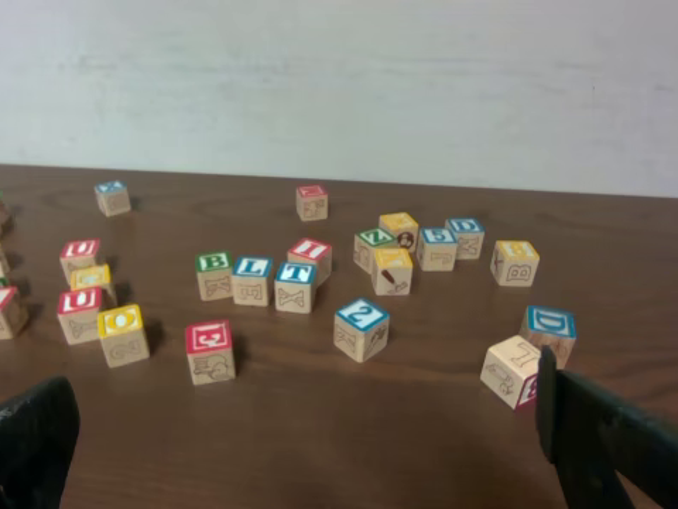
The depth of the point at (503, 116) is 56.9 cm.
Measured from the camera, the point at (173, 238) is 48.0 cm away.
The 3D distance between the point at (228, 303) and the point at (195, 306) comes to 2.8 cm.
